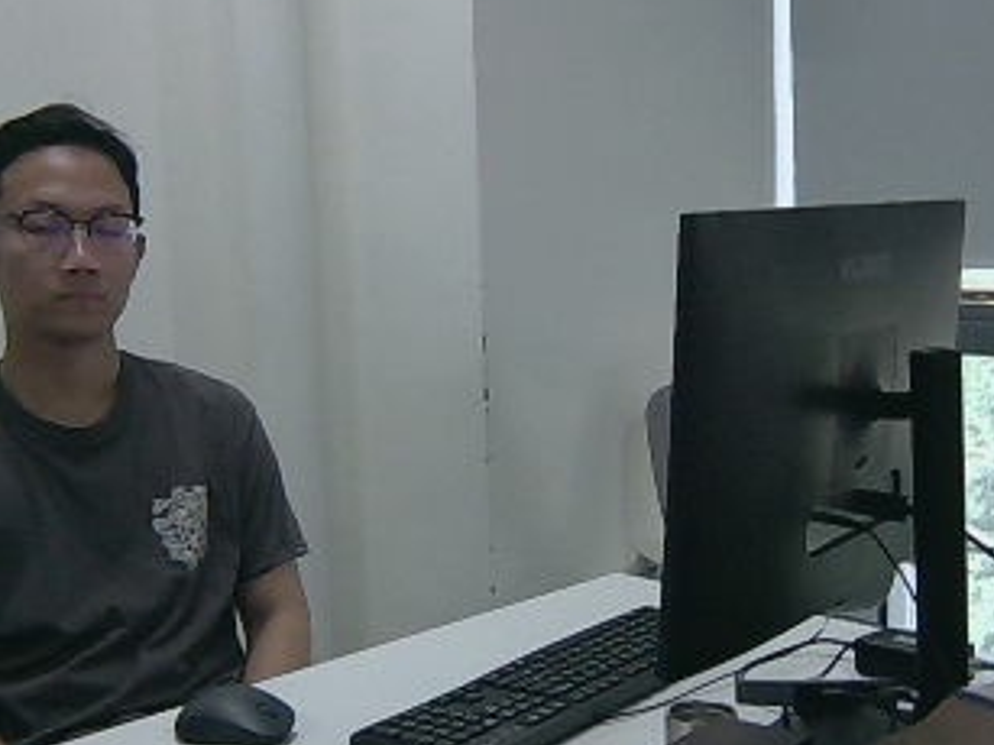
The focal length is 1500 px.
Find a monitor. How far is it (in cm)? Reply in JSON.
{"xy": [801, 396], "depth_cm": 109.0}
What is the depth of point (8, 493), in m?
1.548
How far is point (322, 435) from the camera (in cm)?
254.0
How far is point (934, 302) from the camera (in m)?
1.295
